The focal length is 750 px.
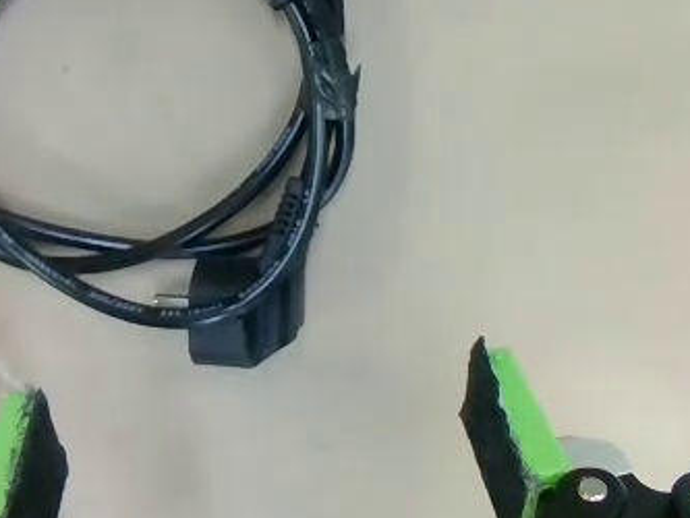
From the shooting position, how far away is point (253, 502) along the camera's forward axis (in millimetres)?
296

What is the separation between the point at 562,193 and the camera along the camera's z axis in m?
0.27

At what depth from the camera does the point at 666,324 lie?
0.29m

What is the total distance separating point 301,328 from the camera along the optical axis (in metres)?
0.27

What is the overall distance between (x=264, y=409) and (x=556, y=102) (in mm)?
156

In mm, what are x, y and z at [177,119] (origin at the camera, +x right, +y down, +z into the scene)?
(-56, -46, 242)

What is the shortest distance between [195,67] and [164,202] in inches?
1.87

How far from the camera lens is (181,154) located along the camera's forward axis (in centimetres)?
24.6

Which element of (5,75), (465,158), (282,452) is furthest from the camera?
(282,452)

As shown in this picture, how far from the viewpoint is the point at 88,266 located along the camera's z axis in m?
0.25

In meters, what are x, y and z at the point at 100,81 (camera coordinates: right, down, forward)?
(-0.081, -0.058, 0.235)

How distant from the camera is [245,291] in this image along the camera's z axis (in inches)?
9.21

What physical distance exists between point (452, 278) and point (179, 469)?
0.13 meters

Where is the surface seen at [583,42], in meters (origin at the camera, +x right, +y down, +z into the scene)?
(0.086, -0.075, 0.251)

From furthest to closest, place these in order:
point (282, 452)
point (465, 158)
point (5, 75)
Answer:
point (282, 452)
point (465, 158)
point (5, 75)

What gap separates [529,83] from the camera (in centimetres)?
25.3

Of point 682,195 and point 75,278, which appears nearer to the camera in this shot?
point 75,278

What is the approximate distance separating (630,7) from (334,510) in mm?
228

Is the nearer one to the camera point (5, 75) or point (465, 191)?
point (5, 75)

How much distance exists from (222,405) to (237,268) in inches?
2.53

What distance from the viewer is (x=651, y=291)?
286 millimetres
